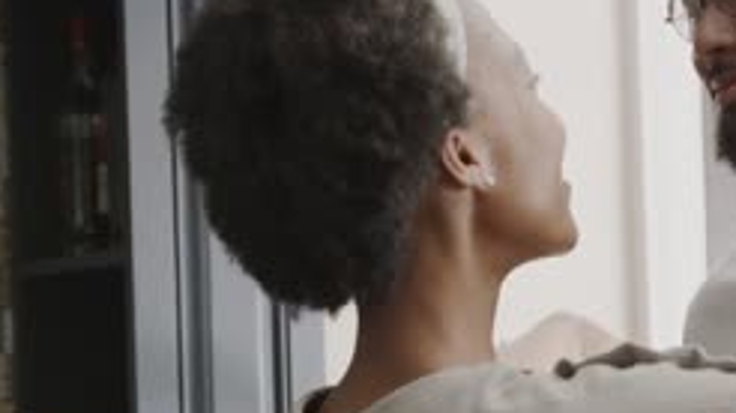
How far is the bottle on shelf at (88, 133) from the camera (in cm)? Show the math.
Endpoints: (76, 14), (88, 249)
Physical size ≈ 32.1 cm
Apparent size = sqrt((88 - 76)^2 + (249 - 14)^2) = 235 px
Focal length ≈ 1850 px
Distance = focal length * physical size / apparent size = 1850 * 32.1 / 235 = 252.7 cm
